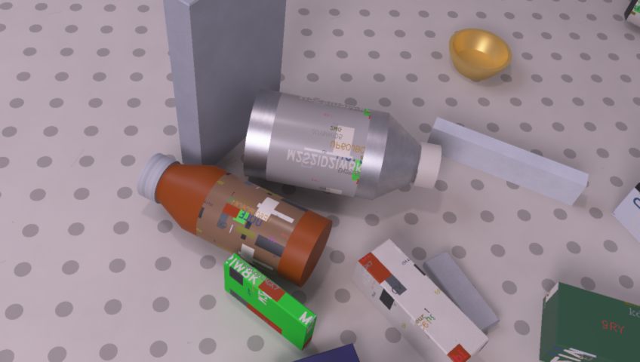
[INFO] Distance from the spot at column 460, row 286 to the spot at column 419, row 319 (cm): 5.1cm
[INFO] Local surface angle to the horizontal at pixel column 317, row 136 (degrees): 31 deg
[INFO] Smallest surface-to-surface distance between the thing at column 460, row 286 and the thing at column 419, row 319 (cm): 0.8cm
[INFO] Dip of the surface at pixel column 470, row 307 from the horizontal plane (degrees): 0 deg
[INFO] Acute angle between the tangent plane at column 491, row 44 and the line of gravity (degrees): 25 deg
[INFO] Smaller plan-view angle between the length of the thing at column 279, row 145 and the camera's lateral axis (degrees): 9 deg
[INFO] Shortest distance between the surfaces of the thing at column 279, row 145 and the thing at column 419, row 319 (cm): 3.3cm
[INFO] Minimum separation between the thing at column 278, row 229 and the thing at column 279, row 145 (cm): 0.8cm
